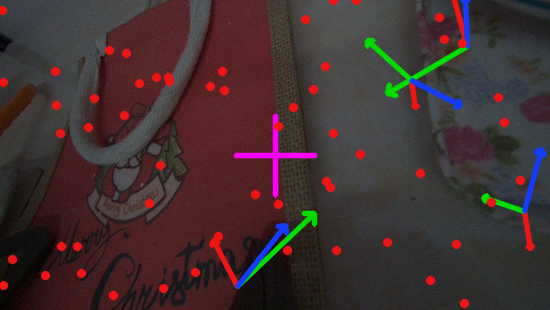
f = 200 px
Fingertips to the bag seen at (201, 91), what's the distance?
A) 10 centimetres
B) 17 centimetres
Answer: A)
